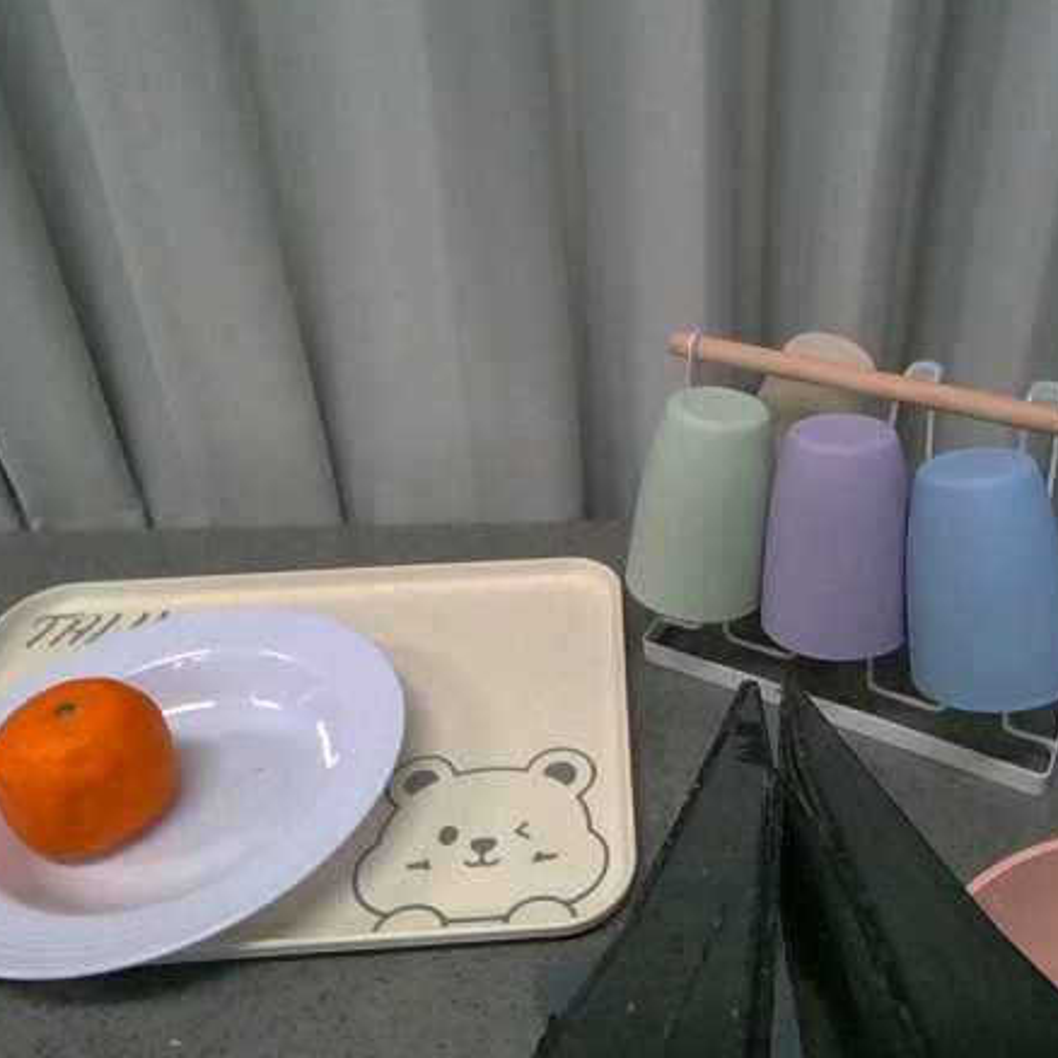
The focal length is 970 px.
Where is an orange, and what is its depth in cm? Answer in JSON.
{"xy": [80, 757], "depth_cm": 41.5}
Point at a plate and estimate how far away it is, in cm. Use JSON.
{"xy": [281, 701], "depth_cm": 52.7}
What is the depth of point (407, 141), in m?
0.560
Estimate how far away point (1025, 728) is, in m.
0.499
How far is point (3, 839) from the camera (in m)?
0.435
